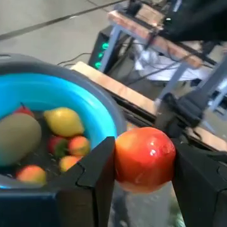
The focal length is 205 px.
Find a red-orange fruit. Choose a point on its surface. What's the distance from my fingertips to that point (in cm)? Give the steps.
Where the fingertips would meet: at (141, 150), depth ≈ 11.0 cm
Red-orange fruit: at (144, 158), depth ≈ 8.5 cm
Forward = object depth - fingertip depth = 8.5 - 11.0 = -2.5 cm
Right of the fingertips ≈ -0.1 cm
Down from the fingertips ≈ -0.1 cm
Distance = √(forward² + right² + down²) = √((-2.5)² + (-0.1)² + (-0.1)²) = 2.5 cm
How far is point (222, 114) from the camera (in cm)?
200.2
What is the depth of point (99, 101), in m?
0.307
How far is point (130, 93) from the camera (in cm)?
75.5
